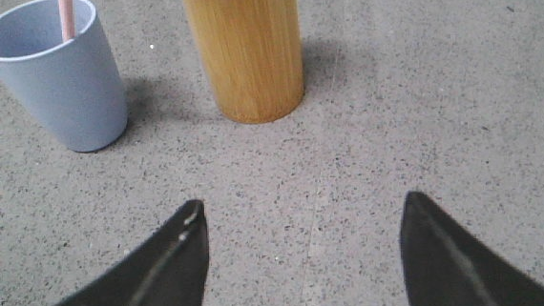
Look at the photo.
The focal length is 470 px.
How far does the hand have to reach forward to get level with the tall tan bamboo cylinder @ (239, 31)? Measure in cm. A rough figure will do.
22 cm.
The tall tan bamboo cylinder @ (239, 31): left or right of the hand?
Left.
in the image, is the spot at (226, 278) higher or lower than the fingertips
Lower.
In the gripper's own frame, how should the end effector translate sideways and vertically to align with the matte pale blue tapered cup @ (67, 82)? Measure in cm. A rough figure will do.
16 cm left, 3 cm down.
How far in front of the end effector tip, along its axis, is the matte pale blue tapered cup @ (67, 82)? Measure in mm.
203 mm.
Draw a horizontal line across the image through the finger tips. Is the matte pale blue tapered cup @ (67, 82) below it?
No.
